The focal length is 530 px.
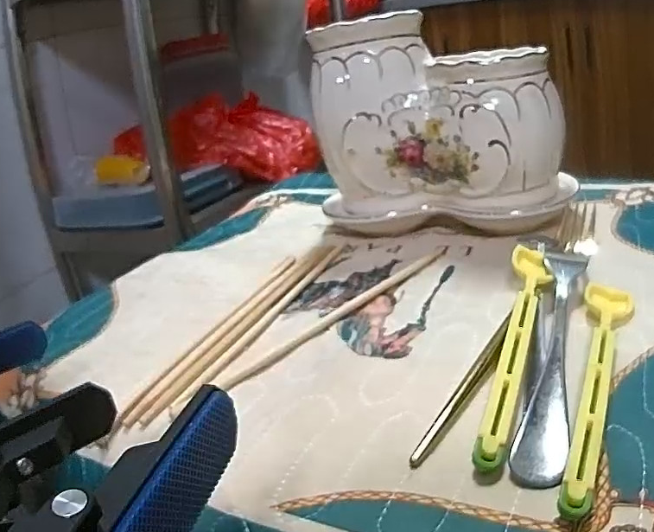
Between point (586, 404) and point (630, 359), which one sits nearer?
point (586, 404)

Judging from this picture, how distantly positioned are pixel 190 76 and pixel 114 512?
1.059m

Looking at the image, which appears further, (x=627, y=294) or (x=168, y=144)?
(x=168, y=144)

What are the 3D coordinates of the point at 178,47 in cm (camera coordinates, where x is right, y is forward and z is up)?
(-33.1, 102.7, 44.5)

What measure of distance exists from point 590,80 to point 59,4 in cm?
147.6

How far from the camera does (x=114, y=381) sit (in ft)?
0.874

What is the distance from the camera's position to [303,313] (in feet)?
0.969

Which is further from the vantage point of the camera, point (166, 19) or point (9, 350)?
point (166, 19)

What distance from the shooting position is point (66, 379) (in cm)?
27.9

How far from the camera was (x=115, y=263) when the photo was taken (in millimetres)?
940

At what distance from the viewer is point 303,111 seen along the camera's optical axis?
1559 mm

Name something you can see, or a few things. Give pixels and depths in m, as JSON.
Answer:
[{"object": "yellow-green utensils", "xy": [506, 372], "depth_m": 0.191}]

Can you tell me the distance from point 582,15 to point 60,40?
1428mm

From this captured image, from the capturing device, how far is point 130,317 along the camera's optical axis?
33.9 cm

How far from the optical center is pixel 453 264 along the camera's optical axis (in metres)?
0.316

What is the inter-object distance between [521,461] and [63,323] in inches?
12.62

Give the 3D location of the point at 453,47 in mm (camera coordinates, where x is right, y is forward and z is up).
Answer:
(392, 1609, 719)

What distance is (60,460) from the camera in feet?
0.462
